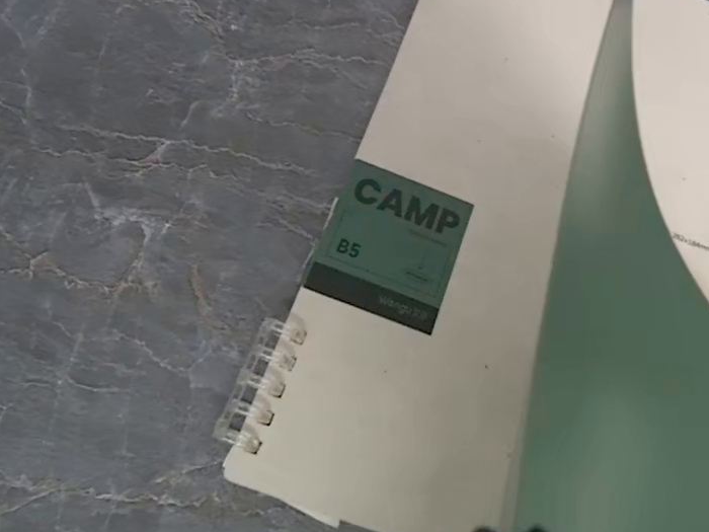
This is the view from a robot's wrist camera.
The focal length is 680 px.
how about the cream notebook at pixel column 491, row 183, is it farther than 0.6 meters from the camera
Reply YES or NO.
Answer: NO
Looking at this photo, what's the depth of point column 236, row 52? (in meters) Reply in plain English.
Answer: 0.31 meters from the camera.
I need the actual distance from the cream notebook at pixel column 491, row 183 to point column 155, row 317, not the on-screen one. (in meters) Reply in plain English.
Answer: Just about 0.14 meters.
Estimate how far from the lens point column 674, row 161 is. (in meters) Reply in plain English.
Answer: Depth: 0.29 meters.
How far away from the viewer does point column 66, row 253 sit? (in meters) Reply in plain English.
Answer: About 0.29 meters.
